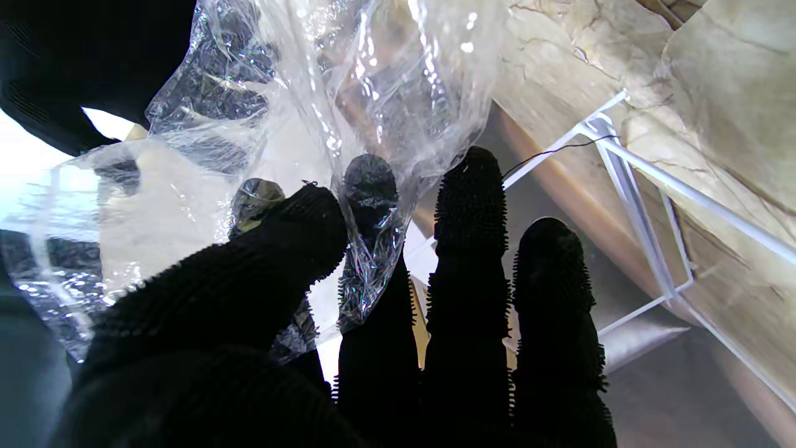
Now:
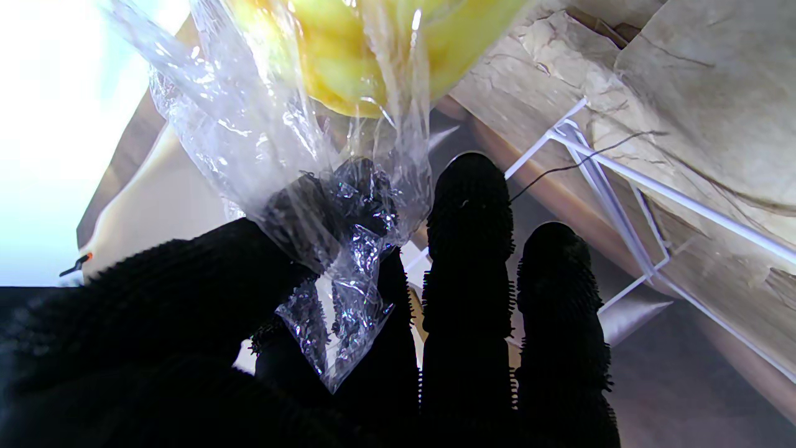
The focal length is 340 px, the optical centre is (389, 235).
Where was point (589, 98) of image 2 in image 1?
[629, 91]
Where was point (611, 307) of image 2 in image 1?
[622, 325]
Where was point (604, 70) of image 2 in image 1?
[650, 56]
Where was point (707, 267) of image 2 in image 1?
[734, 295]
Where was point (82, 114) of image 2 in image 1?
hidden
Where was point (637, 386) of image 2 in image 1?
[639, 411]
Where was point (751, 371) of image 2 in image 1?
[765, 412]
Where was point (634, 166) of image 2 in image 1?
[671, 172]
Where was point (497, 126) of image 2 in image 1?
[525, 122]
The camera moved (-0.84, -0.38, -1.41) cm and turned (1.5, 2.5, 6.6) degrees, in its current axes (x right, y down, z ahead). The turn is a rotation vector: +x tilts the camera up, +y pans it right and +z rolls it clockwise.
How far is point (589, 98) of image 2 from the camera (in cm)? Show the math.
Same point in image 1: (629, 91)
Lens distortion: small
Without the rotation = (629, 91) rotated by (-1.5, -2.5, -6.6) degrees = (588, 81)
Disparity in y = 81 - 98 = -17 px
Pixels from centre = 81 - 235 = -154 px
Depth = (focal length × move down - pixels from centre × move ahead) / disparity = (340 × (-0.38) - (-154) × (-1.41)) / (-17) = (-129.2 - 217.14) / (-17) = -346.34 / (-17) = 20.4 cm
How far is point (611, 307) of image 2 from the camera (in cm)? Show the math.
Same point in image 1: (622, 325)
Lens distortion: small
Without the rotation = (622, 325) rotated by (-1.5, -2.5, -6.6) degrees = (611, 306)
Disparity in y = 306 - 307 = -1 px, too small to triangulate
Depth ≈ 44.1 cm
